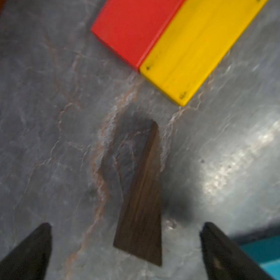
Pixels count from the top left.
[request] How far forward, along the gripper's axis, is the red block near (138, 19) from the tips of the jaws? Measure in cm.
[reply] 3.3
